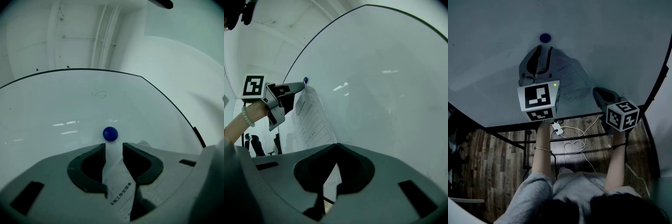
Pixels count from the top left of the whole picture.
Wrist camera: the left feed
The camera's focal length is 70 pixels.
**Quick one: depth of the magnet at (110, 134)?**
It's about 12.0 cm away.

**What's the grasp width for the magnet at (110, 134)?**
I'd estimate 2.8 cm.

